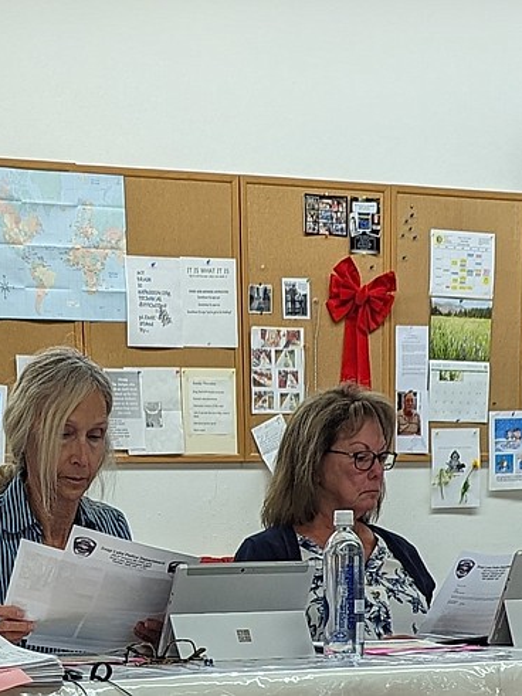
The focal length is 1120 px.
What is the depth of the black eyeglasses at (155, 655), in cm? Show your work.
Opposite edges: (110, 651), (207, 651)
True span ≈ 13.9 cm
Apparent span = 207 - 110 = 97 px
Depth = focal length · true span / apparent span = 1120 · 13.9 / 97 = 160.5 cm
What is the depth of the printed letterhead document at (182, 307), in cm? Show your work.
Opposite edges: (126, 304), (238, 304)
True span ≈ 35.0 cm
Apparent span = 238 - 126 = 112 px
Depth = focal length · true span / apparent span = 1120 · 35.0 / 112 = 350.0 cm
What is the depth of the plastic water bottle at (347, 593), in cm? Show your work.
Opposite edges: (344, 510), (344, 658)
True span ≈ 23.5 cm
Apparent span = 658 - 510 = 148 px
Depth = focal length · true span / apparent span = 1120 · 23.5 / 148 = 177.8 cm
